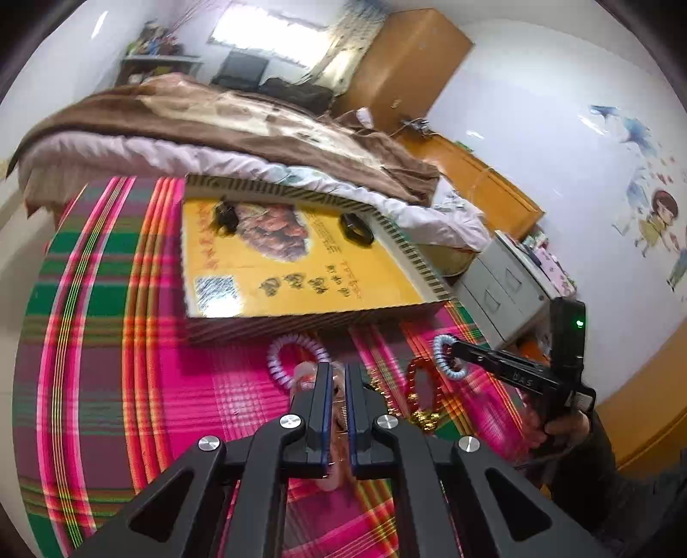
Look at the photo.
Between pixel (435, 159) and pixel (388, 177), the one lying at greater depth is pixel (435, 159).
The Euclidean distance from pixel (435, 159) to pixel (436, 237) measures 116.8 cm.
From the lens, pixel (560, 248) is about 108.2 cm away.
With pixel (436, 237) set to zero depth, pixel (507, 186) sits at 28.4 cm.
